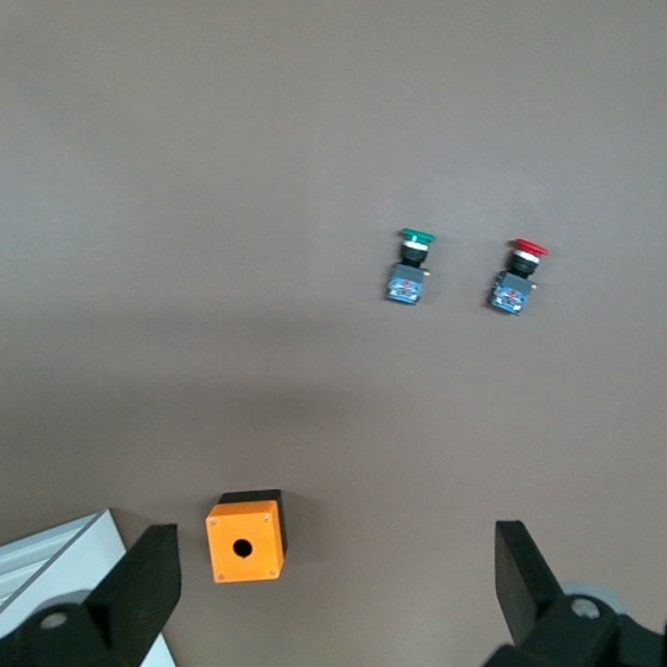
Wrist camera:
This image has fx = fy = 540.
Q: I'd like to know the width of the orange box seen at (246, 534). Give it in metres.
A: 0.082 m
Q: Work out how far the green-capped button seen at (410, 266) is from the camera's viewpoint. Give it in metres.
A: 0.582 m
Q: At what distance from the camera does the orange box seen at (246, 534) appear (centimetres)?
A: 58.0 cm
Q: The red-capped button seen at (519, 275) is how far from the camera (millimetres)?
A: 580 mm
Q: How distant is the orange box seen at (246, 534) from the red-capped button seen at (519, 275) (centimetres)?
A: 40.6 cm
